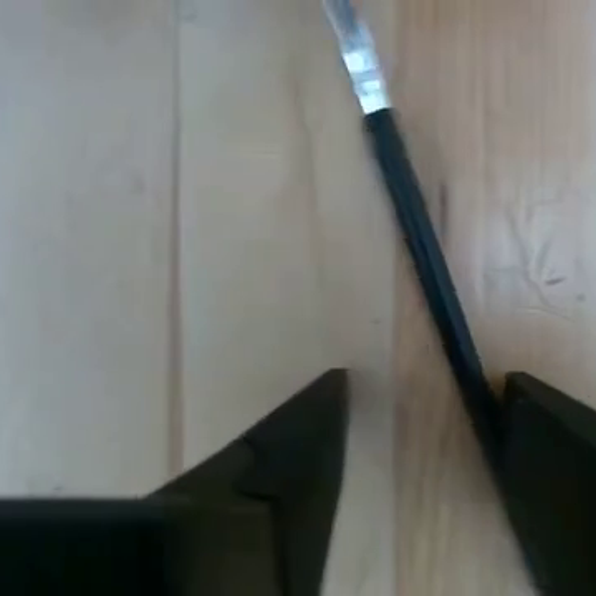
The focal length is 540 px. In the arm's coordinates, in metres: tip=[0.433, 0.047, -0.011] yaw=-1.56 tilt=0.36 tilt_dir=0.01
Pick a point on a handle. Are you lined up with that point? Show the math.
Handle: at (444, 315)
Spot straight below the gripper: (428, 391)
Gap right in the picture ≈ 0.003 m
Gap up in the picture ≈ 0.015 m
Picture right, in the arm's axes = (cos(yaw), sin(yaw)) = (cos(-1.56), sin(-1.56)) = (0.011, -1.000)
Picture up, in the arm's axes = (-sin(yaw), cos(yaw)) = (1.000, 0.011)
Move = gap right × picture right + gap up × picture up = 0.003 × (0.011, -1.000) + 0.015 × (1.000, 0.011) = (0.015, -0.003) m
Target = tip + move = (0.433, 0.047) + (0.015, -0.003) = (0.448, 0.044) m
Length of the move = √(0.015² + (-0.003)²) = 0.015 m
Lined up (within 0.02 m)? 0.015 < 0.02, so yes
